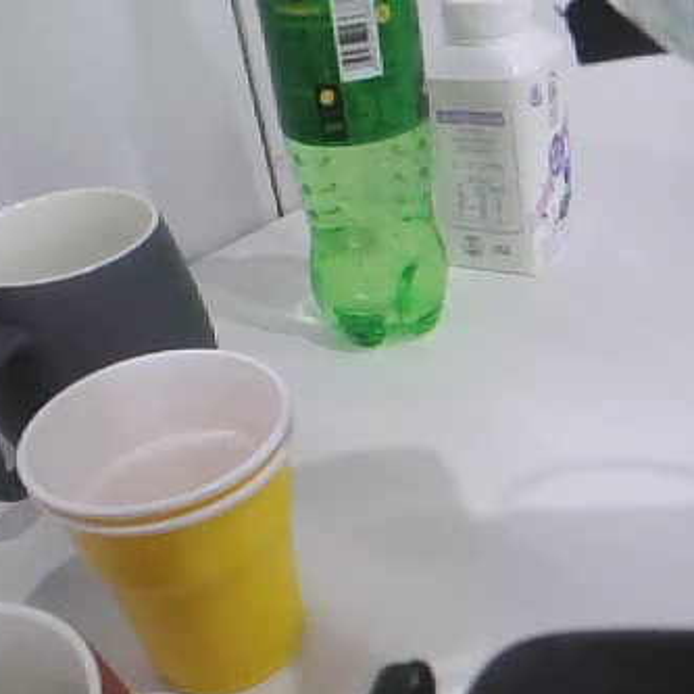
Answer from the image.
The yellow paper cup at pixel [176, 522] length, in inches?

4.0 inches

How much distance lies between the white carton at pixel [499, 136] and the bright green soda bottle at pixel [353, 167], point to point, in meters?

0.098 meters

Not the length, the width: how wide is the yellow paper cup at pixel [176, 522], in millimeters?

60 millimeters

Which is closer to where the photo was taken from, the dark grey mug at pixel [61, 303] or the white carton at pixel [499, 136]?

the dark grey mug

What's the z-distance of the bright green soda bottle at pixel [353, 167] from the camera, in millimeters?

428 millimeters

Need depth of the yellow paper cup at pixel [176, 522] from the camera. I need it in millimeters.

257 millimeters

